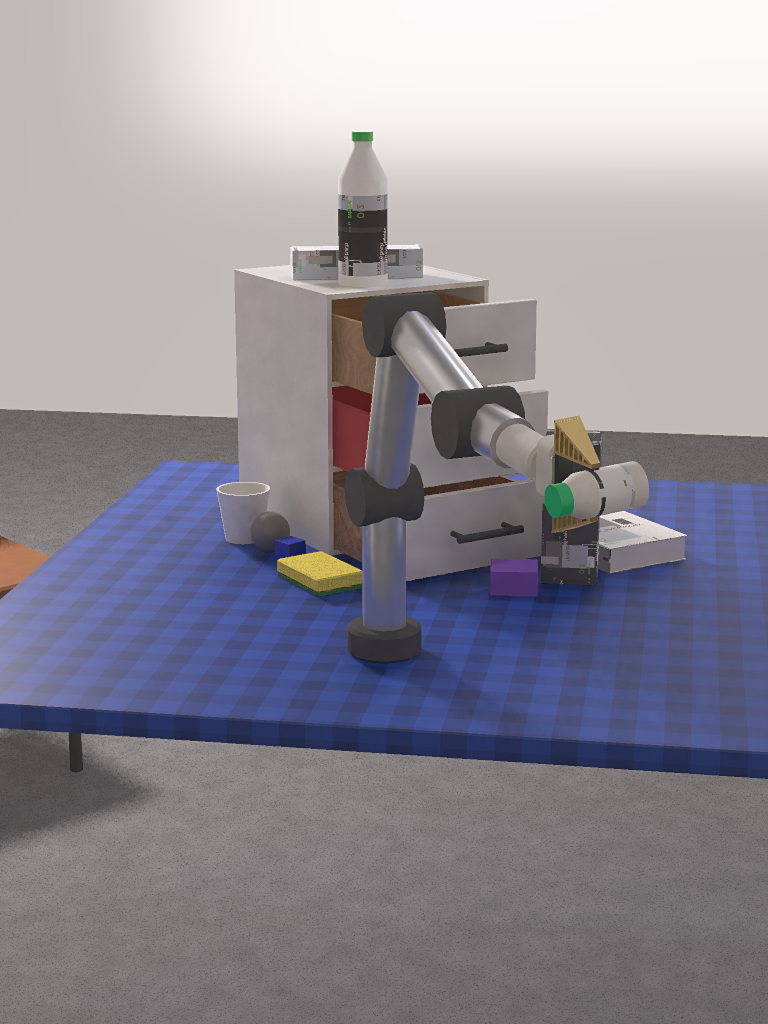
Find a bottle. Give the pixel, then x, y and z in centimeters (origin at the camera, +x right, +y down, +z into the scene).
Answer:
(362,217), at (-3.0, -40.7, 249.9)

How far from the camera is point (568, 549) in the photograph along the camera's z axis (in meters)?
2.415

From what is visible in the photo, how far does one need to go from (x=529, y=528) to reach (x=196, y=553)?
474 mm

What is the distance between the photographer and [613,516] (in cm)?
262.2

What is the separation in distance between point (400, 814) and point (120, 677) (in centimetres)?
175.0

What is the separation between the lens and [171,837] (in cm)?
365.3

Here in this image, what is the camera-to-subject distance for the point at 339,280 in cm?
254.7

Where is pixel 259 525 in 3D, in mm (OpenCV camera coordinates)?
(-176, 19, 2551)

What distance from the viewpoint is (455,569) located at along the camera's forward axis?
2453 millimetres

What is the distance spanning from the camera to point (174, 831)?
3.679 metres

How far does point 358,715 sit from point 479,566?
53.7cm

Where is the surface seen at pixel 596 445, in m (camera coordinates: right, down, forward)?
(0.279, -0.087, 2.371)

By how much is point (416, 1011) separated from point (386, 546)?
1.204 metres

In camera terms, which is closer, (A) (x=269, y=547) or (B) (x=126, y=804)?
(A) (x=269, y=547)

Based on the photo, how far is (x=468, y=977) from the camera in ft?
10.253

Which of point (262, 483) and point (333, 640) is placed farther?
point (262, 483)

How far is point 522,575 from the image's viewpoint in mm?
2372

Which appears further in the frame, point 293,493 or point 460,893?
point 460,893

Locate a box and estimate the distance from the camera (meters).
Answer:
(514, 577), 2.373 meters
